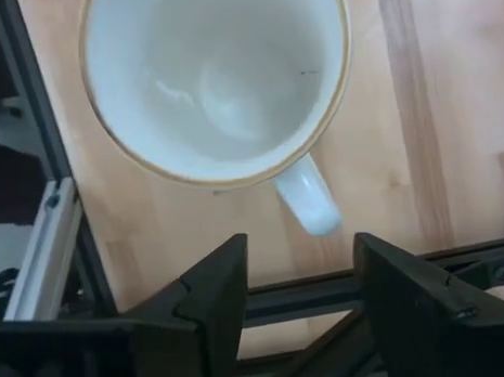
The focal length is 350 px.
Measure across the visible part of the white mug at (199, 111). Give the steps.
Physical span ≈ 8.3 cm
Opposite edges: (97, 111), (334, 111)
Span in pixels = 334 - 97 = 237 px
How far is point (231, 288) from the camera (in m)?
0.080
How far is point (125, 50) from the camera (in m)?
0.131
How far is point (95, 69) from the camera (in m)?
0.123
